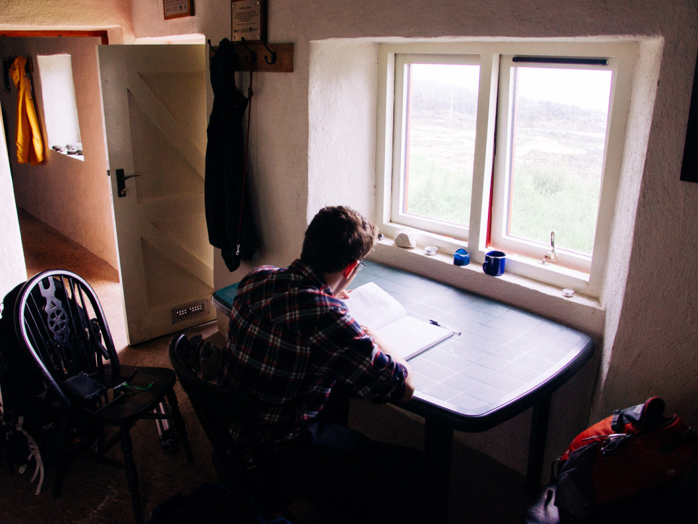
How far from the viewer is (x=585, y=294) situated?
7.47ft

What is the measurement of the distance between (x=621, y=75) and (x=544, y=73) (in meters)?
0.32

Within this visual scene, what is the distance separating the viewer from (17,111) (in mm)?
5656

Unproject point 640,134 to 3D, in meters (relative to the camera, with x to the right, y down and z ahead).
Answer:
(0.90, -0.39, 1.90)

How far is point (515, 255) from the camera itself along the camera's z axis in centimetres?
255

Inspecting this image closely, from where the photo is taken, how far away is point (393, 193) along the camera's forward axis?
3.02m

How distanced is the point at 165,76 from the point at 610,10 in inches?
92.7

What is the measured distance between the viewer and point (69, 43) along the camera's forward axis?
4887 mm

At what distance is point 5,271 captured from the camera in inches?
147

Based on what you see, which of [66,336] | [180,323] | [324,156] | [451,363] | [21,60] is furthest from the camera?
[21,60]

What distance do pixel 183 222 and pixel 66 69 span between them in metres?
2.67

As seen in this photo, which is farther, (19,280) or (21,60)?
(21,60)

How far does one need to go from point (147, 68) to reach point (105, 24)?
28.9 inches

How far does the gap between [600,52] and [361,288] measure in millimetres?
1176

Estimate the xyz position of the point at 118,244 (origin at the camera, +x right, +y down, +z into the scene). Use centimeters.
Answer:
(-130, -10, 340)

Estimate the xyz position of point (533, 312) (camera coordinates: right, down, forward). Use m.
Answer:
(0.70, 0.19, 2.34)

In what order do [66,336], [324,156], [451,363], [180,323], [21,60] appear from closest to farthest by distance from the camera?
[451,363] → [66,336] → [324,156] → [180,323] → [21,60]

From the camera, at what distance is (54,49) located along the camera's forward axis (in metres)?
5.07

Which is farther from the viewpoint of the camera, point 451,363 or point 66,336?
point 66,336

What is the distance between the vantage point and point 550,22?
1.92 m

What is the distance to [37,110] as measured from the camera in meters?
5.49

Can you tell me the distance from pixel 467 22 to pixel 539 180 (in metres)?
0.70
